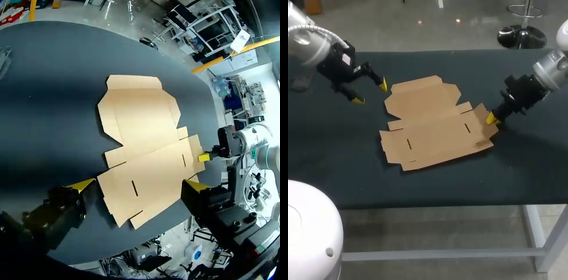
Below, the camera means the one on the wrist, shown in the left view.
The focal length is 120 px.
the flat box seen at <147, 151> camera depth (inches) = 12.4
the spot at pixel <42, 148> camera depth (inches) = 7.0
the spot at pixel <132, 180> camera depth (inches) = 11.0
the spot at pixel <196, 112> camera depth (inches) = 19.4
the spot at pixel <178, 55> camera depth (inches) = 81.3
